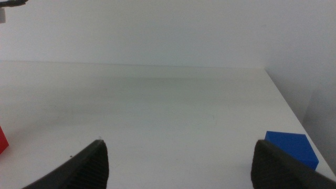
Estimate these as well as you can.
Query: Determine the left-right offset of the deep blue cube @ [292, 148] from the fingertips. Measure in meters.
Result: About 0.140 meters to the right.
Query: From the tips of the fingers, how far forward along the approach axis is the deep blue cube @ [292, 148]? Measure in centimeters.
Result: Approx. 14.3 centimeters.
